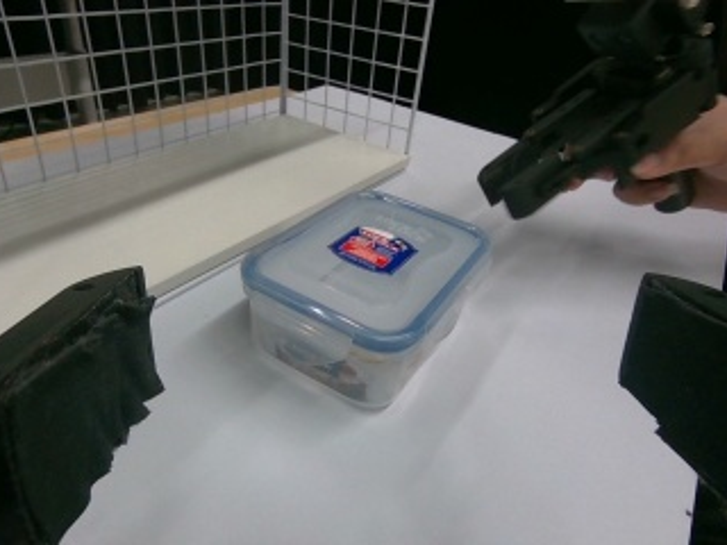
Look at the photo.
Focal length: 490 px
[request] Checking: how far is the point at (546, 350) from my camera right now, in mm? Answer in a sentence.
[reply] It's about 280 millimetres away.
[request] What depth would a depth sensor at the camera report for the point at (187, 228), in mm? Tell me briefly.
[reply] Somewhere near 315 millimetres.
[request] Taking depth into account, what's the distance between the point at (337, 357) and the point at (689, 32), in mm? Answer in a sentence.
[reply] It's about 254 millimetres.
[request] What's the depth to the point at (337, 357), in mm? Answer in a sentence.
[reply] It's about 214 millimetres away.
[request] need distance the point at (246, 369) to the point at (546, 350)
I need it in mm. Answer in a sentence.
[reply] It's about 164 millimetres.
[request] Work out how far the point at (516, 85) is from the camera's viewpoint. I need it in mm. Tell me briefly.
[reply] About 670 millimetres.
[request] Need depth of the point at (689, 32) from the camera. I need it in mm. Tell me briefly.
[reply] 269 millimetres.
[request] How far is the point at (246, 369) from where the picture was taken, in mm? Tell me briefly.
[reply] 242 millimetres or so.
